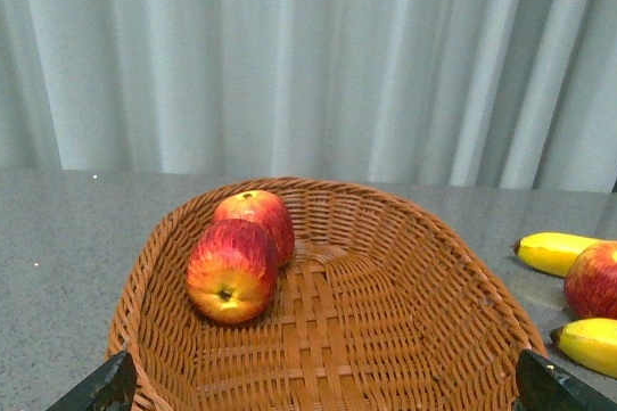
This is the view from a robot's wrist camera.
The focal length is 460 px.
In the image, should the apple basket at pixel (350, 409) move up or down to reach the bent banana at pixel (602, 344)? up
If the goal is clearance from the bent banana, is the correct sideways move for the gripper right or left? left
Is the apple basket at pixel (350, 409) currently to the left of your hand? no
